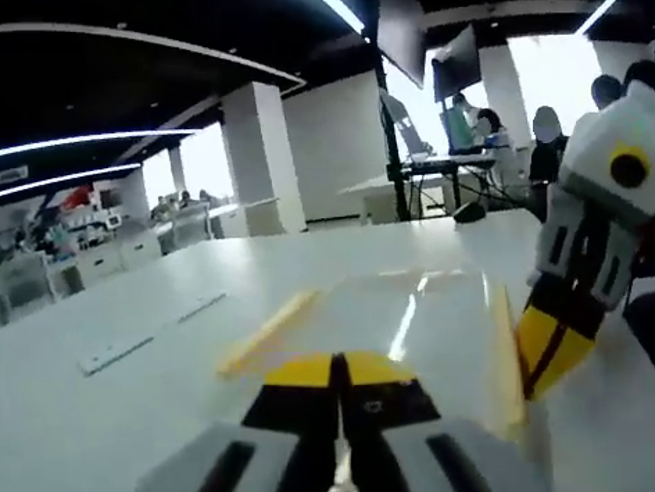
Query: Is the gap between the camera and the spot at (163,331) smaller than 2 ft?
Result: Yes
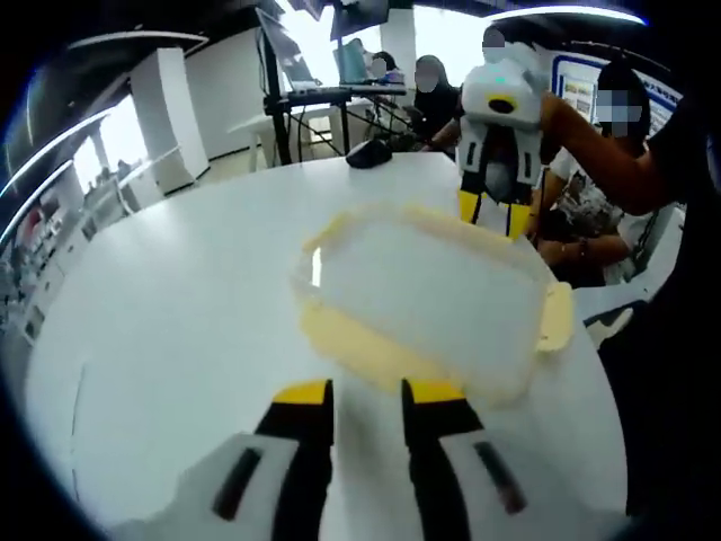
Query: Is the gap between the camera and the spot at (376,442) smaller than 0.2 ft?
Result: No
